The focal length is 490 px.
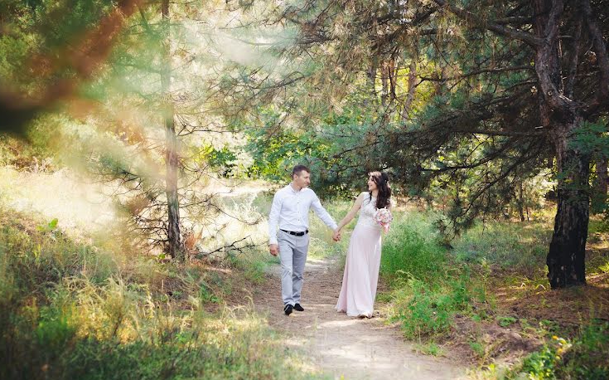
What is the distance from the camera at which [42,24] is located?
4.78 metres

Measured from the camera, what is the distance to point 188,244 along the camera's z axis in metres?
9.01

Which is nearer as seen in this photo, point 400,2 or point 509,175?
point 400,2

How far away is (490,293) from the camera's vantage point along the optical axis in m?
7.90

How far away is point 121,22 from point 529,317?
6.63 m

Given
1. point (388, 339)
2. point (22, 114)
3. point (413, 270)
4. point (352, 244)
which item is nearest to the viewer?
point (22, 114)

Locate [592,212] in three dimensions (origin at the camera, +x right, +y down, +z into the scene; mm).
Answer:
(3809, 297, 6592)

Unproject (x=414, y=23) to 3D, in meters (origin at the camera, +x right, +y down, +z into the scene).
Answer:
(1.61, -2.44, 7.15)

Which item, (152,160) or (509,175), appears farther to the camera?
(509,175)

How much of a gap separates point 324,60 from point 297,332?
396 centimetres

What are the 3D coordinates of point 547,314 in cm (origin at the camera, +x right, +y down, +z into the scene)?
(313, 161, 644)

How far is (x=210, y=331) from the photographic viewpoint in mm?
5257

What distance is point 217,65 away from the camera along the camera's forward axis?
27.2 ft

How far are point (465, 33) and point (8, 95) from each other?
23.3ft

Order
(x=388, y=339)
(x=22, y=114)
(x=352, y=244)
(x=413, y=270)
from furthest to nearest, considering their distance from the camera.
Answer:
(x=413, y=270) → (x=352, y=244) → (x=388, y=339) → (x=22, y=114)

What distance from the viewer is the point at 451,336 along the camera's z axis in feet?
19.9

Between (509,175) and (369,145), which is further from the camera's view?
(509,175)

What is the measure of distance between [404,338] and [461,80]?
4.83 metres

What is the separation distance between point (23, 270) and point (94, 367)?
2771 mm

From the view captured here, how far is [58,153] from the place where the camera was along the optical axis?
5.25 m

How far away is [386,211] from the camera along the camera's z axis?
761cm

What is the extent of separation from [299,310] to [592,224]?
1140cm

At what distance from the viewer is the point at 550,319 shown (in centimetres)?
621
